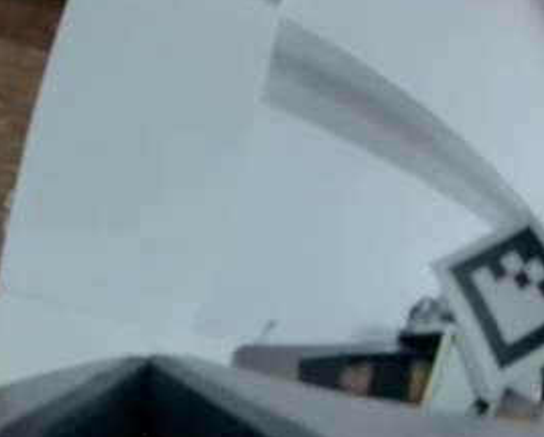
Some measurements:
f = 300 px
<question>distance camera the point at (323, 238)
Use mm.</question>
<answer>about 998 millimeters</answer>
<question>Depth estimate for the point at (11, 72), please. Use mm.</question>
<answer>about 472 millimeters</answer>
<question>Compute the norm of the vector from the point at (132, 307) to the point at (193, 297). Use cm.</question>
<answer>about 12.6 centimeters</answer>
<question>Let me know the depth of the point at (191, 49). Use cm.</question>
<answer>about 51.3 centimeters</answer>
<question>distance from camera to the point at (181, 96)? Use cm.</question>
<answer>about 51.9 centimeters</answer>
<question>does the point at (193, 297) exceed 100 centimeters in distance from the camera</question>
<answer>no</answer>
